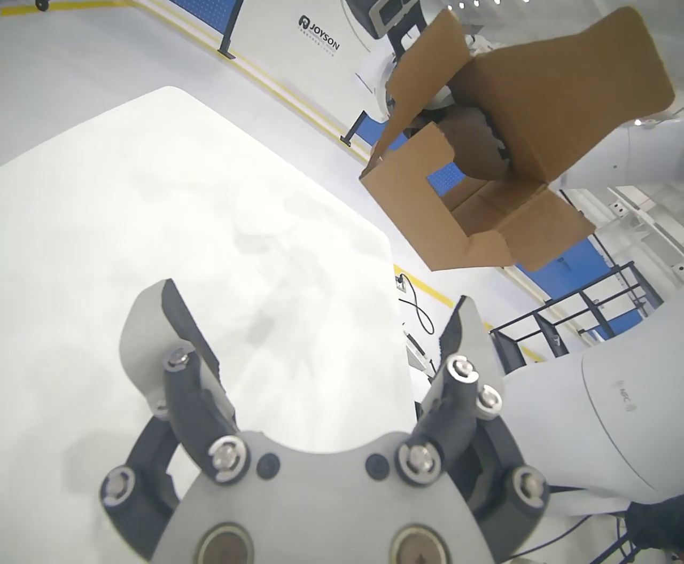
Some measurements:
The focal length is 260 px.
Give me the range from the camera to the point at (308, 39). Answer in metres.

2.174 m.

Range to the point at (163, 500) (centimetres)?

The depth is 6.3 cm.

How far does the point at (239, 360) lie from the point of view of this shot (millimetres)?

Roughly 279 mm.

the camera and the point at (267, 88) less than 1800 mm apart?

No

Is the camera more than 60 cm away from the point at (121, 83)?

Yes

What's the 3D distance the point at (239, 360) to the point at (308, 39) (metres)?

approx 2.985 m

